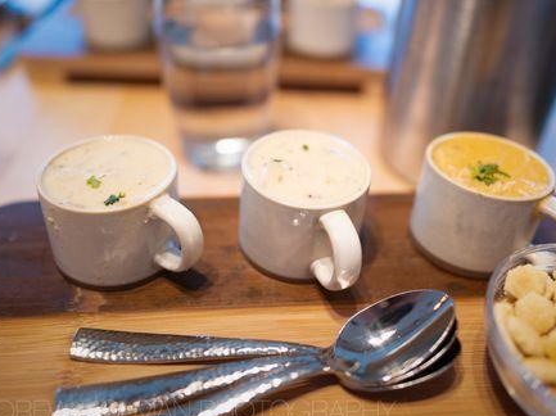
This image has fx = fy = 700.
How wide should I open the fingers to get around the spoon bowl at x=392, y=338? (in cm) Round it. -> About 4 centimeters.
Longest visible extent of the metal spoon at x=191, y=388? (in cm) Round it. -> About 16 centimeters.
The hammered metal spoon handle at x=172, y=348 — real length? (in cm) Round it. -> I'd guess 10 centimeters.
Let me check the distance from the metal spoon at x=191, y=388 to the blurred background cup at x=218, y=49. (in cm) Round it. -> Estimated: 22 centimeters.
